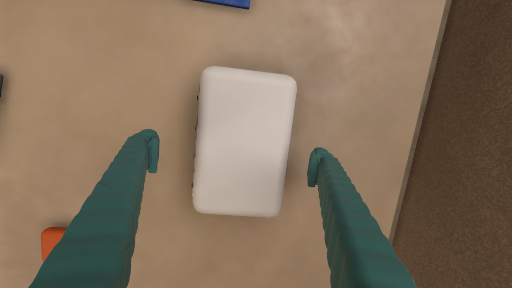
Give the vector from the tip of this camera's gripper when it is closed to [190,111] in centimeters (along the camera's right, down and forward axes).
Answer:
(-7.3, -6.5, 4.4)

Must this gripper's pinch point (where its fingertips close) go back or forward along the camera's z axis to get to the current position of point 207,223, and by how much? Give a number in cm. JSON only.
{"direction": "forward", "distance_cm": 7.9}

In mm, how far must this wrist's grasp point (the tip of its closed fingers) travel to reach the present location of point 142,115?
159

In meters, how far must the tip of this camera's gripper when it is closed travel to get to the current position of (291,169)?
0.115

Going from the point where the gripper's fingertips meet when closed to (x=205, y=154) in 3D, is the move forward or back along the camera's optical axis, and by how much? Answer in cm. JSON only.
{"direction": "back", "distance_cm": 2.3}

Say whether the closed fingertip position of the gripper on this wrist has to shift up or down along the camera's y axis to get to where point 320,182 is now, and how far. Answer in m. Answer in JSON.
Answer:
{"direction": "down", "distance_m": 0.024}

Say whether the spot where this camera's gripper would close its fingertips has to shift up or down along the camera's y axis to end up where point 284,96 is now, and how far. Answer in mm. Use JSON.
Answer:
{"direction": "up", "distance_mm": 73}

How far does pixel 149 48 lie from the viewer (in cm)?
32.5

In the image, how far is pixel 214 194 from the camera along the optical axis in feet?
0.947

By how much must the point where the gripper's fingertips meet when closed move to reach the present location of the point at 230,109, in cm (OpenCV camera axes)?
(-0.4, -5.7, -3.0)

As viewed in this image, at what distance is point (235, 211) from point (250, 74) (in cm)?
17.2

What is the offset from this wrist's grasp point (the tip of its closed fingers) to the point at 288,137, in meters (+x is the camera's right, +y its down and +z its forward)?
(0.067, -0.024, -0.013)

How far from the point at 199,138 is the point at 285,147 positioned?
107 mm

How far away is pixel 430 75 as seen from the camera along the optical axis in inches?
43.67

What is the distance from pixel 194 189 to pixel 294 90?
17.6 cm

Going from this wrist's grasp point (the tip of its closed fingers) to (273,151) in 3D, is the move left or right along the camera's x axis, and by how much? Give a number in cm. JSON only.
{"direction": "right", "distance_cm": 4.7}

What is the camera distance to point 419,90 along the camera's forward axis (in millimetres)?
370

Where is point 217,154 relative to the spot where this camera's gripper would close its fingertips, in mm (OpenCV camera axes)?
(-21, -3, -22)

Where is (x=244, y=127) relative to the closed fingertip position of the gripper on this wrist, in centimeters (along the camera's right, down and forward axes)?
(1.2, -3.6, -2.5)

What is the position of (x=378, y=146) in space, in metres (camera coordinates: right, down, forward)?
(0.204, 0.004, 0.381)
